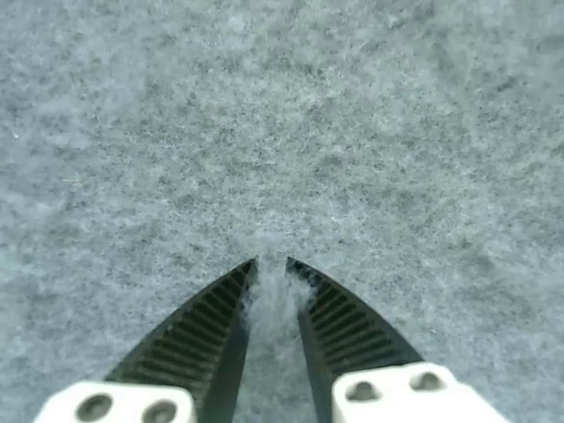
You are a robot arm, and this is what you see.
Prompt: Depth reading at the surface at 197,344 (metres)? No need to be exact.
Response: Estimated at 0.10 meters.

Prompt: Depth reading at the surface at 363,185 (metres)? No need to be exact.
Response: Estimated at 0.14 meters.

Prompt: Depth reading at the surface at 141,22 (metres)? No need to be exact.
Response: Estimated at 0.14 meters.

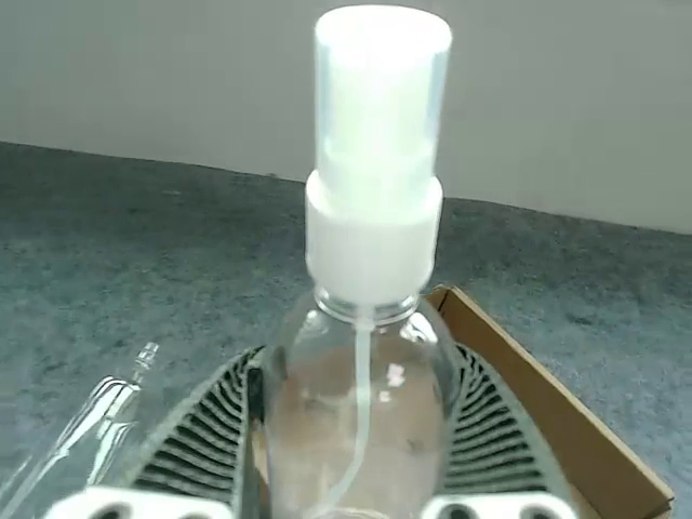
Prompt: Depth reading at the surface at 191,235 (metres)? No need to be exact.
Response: Estimated at 0.36 meters.

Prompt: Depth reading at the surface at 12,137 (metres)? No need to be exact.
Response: Estimated at 0.40 meters.

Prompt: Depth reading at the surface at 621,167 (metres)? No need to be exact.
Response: Estimated at 0.43 meters.

